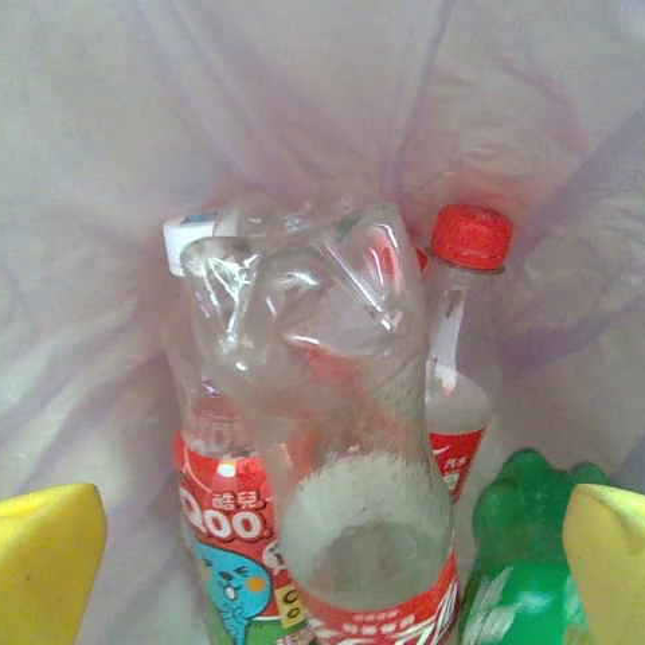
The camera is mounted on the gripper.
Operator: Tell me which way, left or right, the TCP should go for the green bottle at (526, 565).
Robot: Right.
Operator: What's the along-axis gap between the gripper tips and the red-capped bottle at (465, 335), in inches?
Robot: Around 5.3 in.
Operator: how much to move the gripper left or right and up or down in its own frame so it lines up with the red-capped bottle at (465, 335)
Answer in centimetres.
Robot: Right: 5.7 cm, then down: 3.7 cm.
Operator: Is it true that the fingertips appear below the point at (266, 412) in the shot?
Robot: Yes.
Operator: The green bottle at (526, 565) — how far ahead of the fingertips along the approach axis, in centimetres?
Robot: Around 5.2 cm.
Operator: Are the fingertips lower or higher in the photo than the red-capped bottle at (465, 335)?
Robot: Lower.
